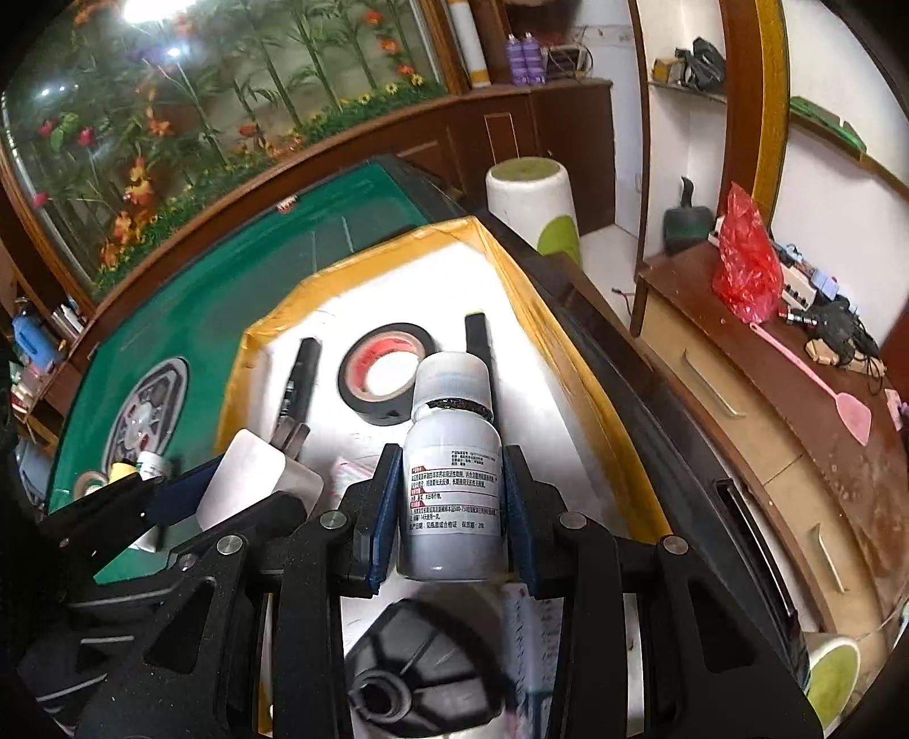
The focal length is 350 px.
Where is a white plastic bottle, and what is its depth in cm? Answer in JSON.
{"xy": [453, 447], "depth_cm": 10.2}
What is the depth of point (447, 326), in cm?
20.2
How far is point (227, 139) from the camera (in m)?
0.850
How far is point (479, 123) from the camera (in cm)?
104.9
